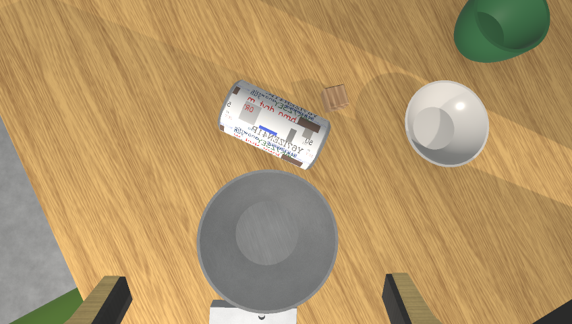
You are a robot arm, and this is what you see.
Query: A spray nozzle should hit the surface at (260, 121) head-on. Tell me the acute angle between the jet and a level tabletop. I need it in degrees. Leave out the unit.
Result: 72
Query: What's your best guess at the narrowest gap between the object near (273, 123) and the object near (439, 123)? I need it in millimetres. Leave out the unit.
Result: 96
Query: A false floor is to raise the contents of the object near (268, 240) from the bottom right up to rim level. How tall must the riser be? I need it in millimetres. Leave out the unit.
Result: 57
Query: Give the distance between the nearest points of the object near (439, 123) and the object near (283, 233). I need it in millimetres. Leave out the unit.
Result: 135
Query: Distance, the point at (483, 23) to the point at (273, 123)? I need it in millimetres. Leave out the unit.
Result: 348
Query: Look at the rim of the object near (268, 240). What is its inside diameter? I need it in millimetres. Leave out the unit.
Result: 147
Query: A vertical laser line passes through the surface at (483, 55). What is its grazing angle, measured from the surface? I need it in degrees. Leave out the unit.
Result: 9
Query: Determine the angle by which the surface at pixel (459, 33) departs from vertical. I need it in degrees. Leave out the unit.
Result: 15
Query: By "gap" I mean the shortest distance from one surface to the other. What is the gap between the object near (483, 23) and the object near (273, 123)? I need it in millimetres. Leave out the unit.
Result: 215
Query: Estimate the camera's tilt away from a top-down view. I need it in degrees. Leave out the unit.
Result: 7
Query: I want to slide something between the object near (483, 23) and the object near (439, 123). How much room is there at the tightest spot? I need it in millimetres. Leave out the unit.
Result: 48
